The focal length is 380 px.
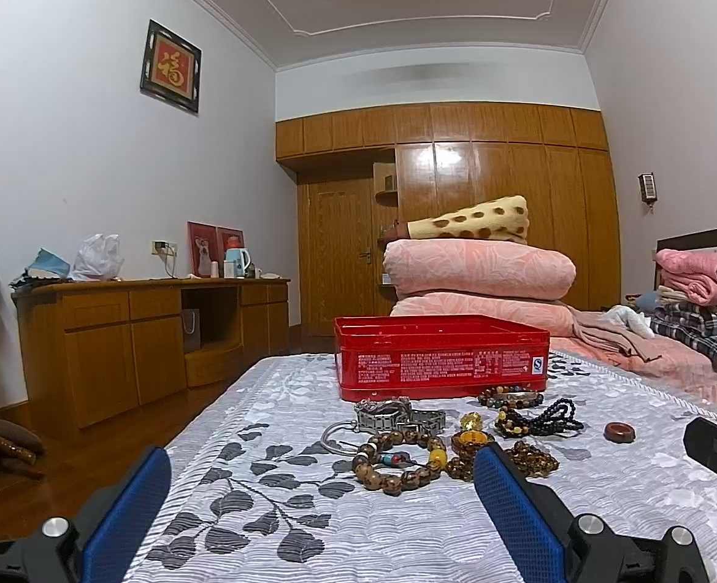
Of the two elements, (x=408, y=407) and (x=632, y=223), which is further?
(x=632, y=223)

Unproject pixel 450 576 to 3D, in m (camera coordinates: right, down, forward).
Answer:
(0.041, 0.113, 0.118)

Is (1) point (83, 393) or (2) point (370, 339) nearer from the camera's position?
(2) point (370, 339)

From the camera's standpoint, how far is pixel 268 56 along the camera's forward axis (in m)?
3.678

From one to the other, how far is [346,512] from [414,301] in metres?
1.092

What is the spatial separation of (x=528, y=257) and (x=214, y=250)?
245.7cm

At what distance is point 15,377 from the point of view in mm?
1192

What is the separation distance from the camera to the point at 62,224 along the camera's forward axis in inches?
59.79

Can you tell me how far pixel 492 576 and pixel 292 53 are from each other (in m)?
4.632

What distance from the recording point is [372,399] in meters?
0.375

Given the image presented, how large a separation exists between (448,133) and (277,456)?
3838mm

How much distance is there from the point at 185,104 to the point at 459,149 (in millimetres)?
2537

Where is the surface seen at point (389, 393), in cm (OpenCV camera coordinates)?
(3.2, 10.3, 37.6)

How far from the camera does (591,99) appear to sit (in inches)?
124.19

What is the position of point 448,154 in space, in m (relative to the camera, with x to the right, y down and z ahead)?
(0.912, -1.373, 3.534)

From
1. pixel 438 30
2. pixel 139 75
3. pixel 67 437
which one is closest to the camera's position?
pixel 67 437

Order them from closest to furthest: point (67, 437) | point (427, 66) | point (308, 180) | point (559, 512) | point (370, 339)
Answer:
point (559, 512)
point (370, 339)
point (67, 437)
point (427, 66)
point (308, 180)

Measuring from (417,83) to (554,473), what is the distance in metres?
4.192

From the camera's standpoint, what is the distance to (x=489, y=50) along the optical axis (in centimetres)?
341.5

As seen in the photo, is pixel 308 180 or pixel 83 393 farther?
pixel 308 180

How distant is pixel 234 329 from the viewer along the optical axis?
7.987 ft

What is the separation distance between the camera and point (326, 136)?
12.590ft

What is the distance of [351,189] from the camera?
4.262 meters
